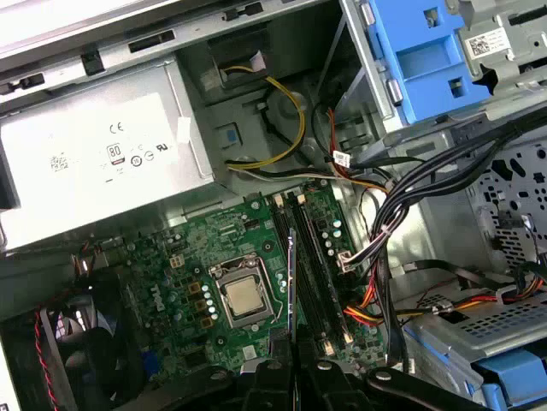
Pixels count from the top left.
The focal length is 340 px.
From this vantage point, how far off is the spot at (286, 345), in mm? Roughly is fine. 130 millimeters
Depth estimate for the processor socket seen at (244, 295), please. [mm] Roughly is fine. 335 millimeters
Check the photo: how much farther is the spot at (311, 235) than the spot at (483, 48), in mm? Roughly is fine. 143 millimeters
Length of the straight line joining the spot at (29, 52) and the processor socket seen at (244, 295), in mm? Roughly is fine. 252 millimeters
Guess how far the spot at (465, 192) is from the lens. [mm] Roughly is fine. 357 millimeters
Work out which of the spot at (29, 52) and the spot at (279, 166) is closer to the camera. the spot at (29, 52)
